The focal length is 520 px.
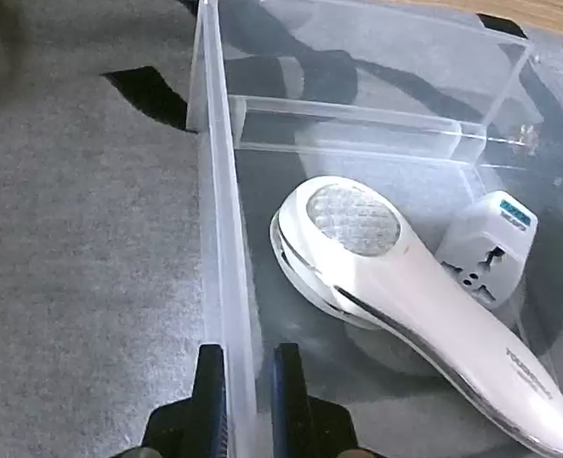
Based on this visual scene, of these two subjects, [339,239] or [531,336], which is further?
[531,336]

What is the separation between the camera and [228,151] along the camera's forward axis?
0.446 ft

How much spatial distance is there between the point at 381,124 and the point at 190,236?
0.111m

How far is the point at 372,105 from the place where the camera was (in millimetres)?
243

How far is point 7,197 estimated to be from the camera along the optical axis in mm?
199

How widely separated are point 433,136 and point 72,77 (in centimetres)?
18.8

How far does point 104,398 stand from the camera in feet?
0.533

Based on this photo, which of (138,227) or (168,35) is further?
(168,35)

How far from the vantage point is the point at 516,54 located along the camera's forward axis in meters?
0.226

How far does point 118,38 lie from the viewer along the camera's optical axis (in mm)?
259

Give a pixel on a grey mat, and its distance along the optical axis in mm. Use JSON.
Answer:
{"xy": [33, 275], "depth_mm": 183}

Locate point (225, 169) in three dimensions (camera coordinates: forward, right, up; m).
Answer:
(0.133, -0.014, 0.015)

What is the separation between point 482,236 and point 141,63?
0.621 ft

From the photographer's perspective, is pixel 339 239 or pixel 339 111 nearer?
pixel 339 239

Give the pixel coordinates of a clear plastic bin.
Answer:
(220, 224)

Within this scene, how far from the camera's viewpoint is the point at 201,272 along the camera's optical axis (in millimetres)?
198

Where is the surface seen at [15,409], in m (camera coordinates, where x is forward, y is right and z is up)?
(0.152, -0.088, -0.061)

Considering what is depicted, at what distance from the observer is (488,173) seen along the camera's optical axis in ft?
0.857

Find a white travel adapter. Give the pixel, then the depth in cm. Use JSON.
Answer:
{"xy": [491, 251], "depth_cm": 19.4}

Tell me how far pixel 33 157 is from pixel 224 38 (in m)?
0.099
